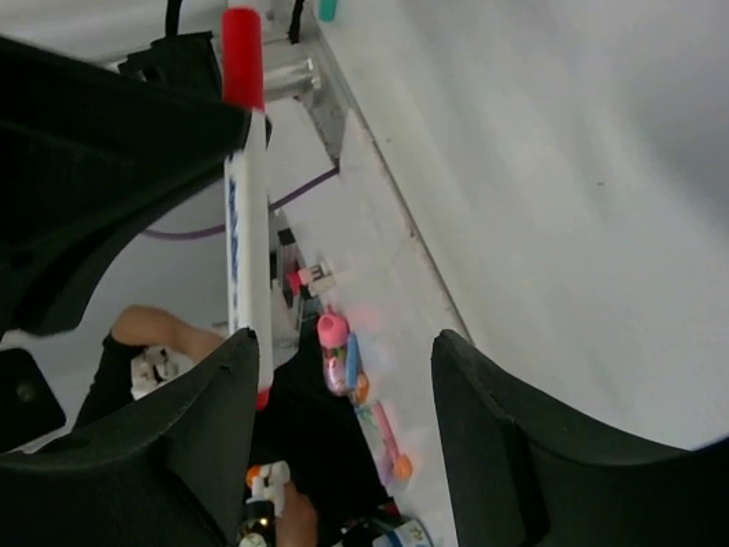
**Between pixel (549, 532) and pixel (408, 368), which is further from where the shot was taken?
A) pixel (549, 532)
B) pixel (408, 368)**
B) pixel (408, 368)

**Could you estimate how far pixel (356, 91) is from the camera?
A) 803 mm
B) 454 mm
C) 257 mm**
B) 454 mm

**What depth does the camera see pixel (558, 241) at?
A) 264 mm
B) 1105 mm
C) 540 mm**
A) 264 mm

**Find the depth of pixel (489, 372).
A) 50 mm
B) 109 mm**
B) 109 mm

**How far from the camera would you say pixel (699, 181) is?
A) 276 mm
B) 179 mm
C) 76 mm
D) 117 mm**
B) 179 mm

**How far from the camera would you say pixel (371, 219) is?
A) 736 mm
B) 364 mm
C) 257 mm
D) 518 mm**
D) 518 mm

